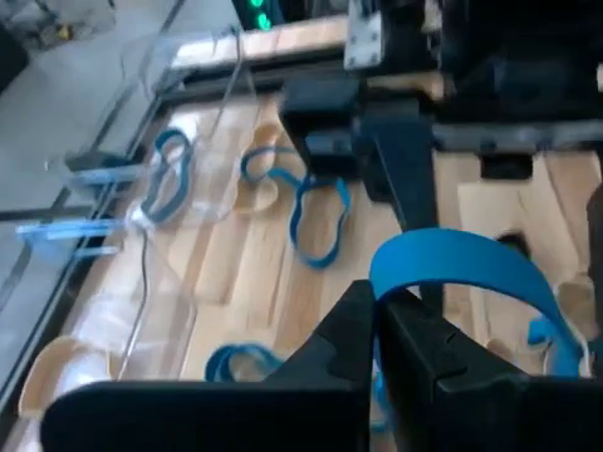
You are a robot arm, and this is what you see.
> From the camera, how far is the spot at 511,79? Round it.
0.14 metres
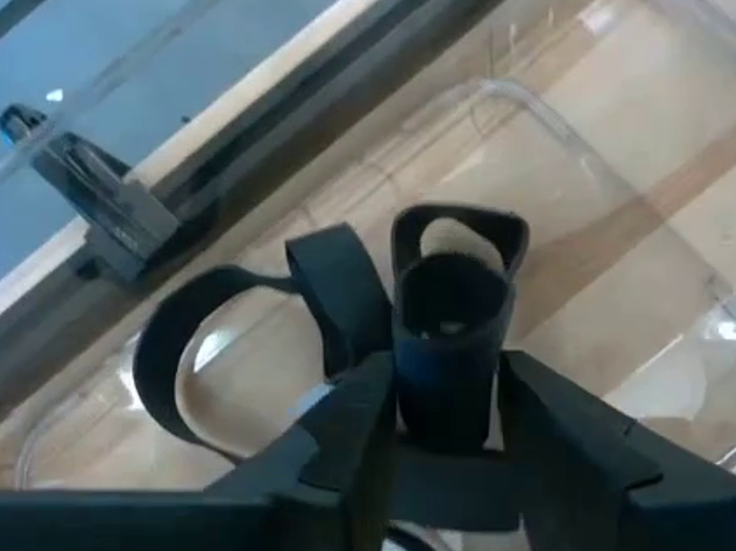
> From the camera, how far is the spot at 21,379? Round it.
0.20 metres
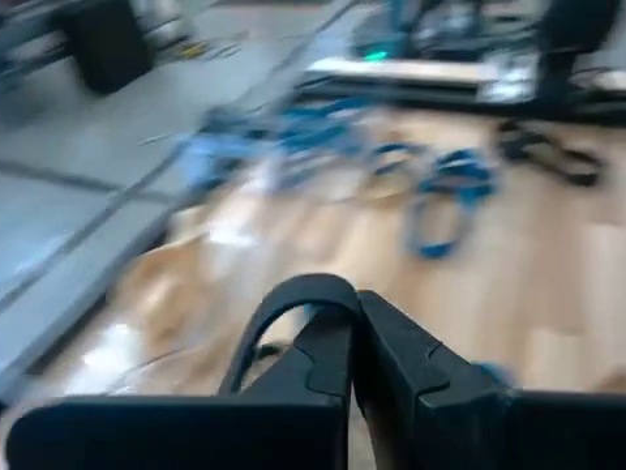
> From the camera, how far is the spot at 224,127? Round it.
0.60 metres
